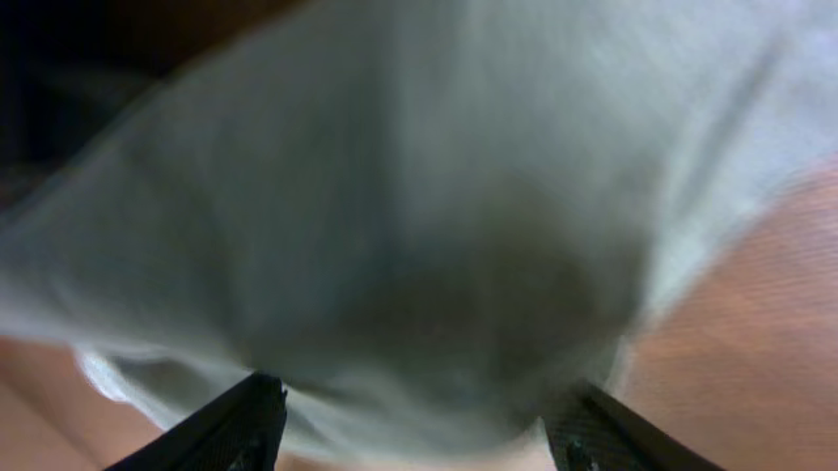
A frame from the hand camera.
Follow the gripper's pointing line: does it get within 40 millimeters of the fabric @ column 385, row 216? Reply YES or NO.

YES

How far away does the fabric @ column 385, row 216 sit from the point where this was shot?

135 millimeters

